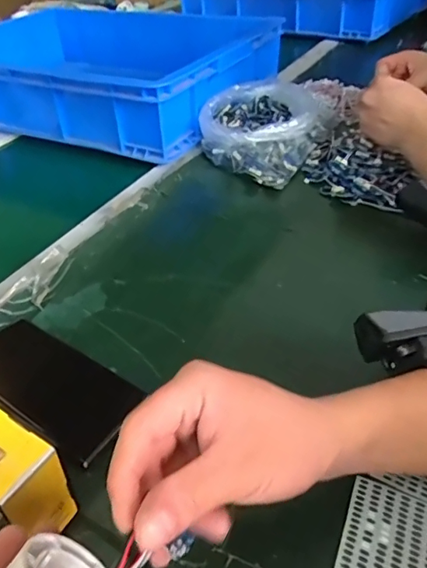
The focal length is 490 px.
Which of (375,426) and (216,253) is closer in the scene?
(375,426)

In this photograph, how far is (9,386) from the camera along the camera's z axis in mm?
539

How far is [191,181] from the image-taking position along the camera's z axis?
676 mm

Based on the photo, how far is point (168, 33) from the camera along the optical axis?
3.372 feet

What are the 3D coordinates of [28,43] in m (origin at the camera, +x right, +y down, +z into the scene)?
(-0.438, -0.571, 1.121)

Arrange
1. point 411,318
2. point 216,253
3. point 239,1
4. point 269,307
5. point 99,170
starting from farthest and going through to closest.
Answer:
1. point 239,1
2. point 99,170
3. point 216,253
4. point 269,307
5. point 411,318

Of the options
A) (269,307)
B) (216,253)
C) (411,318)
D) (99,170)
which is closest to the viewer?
(411,318)

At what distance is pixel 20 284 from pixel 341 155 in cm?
44.3

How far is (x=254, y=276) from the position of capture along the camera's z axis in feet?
1.70

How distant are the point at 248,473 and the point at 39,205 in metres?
0.85

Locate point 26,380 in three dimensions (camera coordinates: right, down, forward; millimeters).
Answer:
(-207, 107, 545)

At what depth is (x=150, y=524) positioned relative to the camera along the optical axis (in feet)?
0.68

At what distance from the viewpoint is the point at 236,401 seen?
254 mm

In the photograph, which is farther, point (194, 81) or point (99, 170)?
point (99, 170)

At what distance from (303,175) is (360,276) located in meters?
0.21

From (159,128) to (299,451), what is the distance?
52.7 centimetres

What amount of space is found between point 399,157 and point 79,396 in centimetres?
49.5

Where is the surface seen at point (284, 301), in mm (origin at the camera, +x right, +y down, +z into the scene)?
(69, 16, 493)

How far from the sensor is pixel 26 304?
0.48 m

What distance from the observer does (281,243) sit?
572 millimetres

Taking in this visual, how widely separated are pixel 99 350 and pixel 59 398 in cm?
15.5

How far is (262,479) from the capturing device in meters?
0.24

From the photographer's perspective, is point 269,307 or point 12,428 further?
point 269,307
